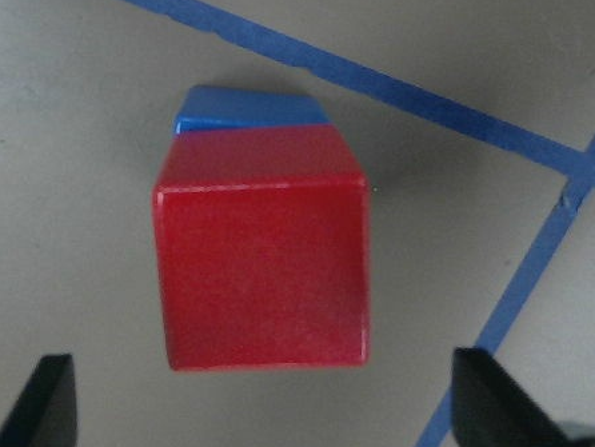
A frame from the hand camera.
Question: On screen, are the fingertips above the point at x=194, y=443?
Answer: yes

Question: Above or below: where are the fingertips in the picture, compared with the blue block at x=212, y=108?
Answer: below

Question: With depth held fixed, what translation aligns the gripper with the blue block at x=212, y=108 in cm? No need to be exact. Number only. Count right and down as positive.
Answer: -1, -6

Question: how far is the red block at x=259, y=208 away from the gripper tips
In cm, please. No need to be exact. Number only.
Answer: 5

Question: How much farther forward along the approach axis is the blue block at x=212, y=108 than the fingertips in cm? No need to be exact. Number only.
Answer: 5

